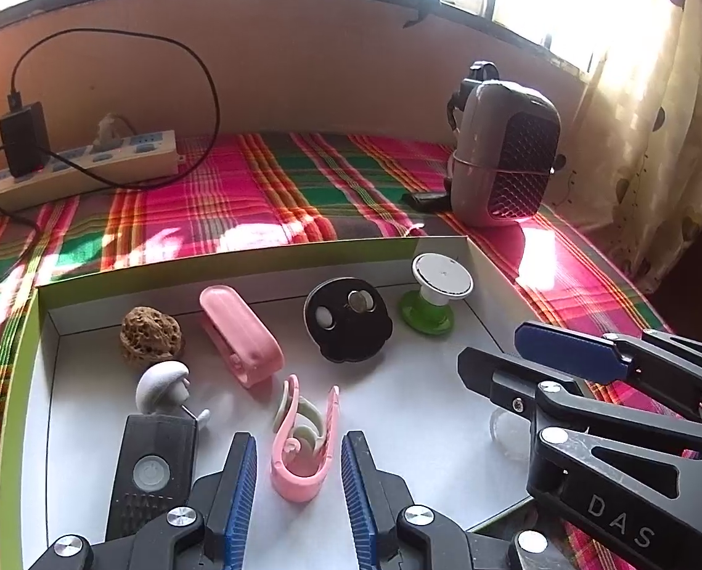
What's the camera's distance to the spot at [260, 29]?
A: 24.4 cm B: 36.0 cm
Answer:
B: 36.0 cm
What's the camera's distance to the spot at [92, 424]?
A: 12.4 cm B: 20.2 cm
Answer:
A: 12.4 cm
If I'm looking through this camera, how far away is the spot at [10, 233]?
A: 11.9 cm B: 22.2 cm C: 6.4 cm D: 3.5 cm
Answer:
B: 22.2 cm
Depth of the spot at [132, 267] from the viewer?
A: 15.3 cm B: 55.6 cm C: 105.7 cm D: 29.2 cm
Answer:
A: 15.3 cm
Please compute the straight-line distance between the spot at [10, 233] and the spot at [306, 415].
A: 29.5 cm B: 47.7 cm
Answer:
A: 29.5 cm
From the camera, how far is the spot at [306, 415]?
A: 46.7 cm B: 7.8 cm C: 25.7 cm D: 14.1 cm
Answer:
D: 14.1 cm
